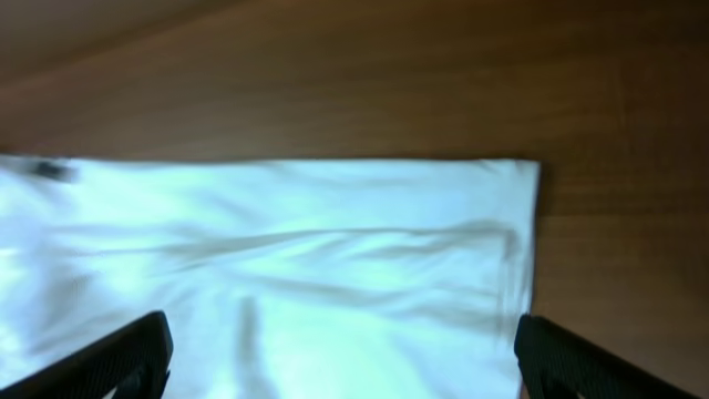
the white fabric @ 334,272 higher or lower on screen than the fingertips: higher
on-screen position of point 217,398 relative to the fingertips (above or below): below
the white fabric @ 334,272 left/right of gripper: left
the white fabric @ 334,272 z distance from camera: 12.7 inches
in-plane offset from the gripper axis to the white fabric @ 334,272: 0.7 inches to the left, 4.9 inches down
